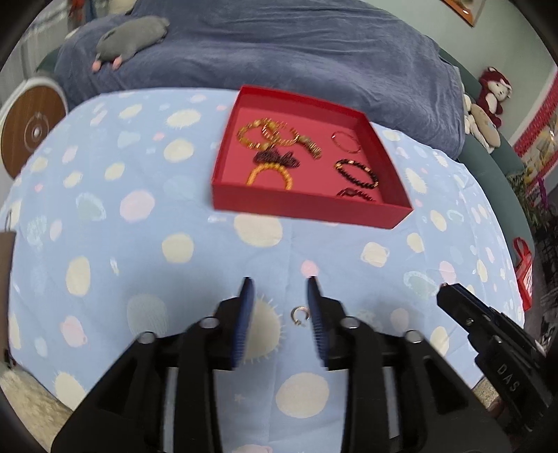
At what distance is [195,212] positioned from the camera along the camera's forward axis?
0.742ft

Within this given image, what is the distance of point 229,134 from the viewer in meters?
0.271

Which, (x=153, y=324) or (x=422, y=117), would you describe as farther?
(x=422, y=117)

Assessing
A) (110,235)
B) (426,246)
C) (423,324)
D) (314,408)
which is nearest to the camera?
(314,408)

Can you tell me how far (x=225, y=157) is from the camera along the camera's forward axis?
0.843ft

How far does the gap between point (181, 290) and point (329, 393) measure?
173mm

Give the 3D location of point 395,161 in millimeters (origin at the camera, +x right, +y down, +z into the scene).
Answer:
(233, -130, 373)

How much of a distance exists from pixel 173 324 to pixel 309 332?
0.128 metres

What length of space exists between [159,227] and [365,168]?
1.016 feet

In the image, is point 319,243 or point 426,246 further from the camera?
point 426,246

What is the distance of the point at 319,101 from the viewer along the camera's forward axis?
34.3 centimetres

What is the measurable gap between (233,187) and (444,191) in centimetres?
45.5

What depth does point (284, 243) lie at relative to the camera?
23.0 centimetres

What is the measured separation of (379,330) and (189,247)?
0.730 ft

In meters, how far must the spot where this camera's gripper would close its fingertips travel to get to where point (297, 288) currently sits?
0.083

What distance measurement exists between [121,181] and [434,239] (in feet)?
1.571

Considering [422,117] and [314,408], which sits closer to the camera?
[314,408]

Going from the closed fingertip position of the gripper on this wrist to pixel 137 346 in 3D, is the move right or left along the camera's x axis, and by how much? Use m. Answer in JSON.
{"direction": "left", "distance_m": 0.053}

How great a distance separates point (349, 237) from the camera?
0.252 m

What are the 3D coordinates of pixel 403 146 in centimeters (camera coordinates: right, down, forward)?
(28.8, -18.6, 41.6)

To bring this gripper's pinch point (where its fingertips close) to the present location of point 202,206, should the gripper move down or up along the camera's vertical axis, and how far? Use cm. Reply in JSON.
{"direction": "up", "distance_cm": 5.7}

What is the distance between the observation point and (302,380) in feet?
0.523

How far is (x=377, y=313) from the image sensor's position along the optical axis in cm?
20.7

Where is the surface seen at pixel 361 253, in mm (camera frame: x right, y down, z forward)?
(99, 33, 244)

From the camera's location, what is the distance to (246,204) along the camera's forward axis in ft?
0.730

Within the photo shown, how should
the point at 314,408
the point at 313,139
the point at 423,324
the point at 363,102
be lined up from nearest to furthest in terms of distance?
the point at 314,408
the point at 423,324
the point at 313,139
the point at 363,102

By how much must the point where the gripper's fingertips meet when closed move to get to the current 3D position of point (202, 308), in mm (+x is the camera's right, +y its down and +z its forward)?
(-70, 41, 47)
